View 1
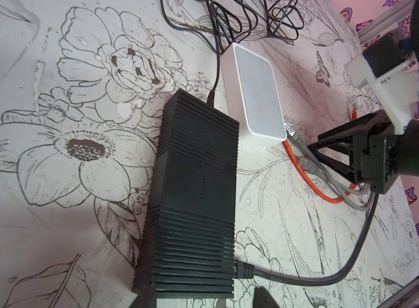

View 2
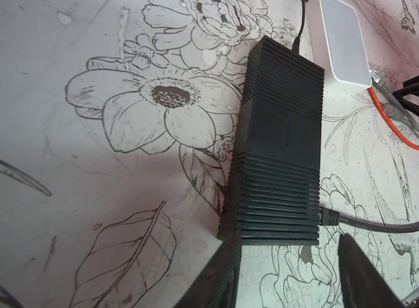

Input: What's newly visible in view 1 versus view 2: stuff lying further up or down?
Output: up
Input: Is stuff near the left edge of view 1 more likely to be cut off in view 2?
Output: no
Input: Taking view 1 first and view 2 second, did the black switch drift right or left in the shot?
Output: right
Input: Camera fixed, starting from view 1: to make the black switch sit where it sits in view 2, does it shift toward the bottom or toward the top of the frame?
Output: toward the top
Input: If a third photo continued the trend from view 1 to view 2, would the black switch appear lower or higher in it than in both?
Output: higher
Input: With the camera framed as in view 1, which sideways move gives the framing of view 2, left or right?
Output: left
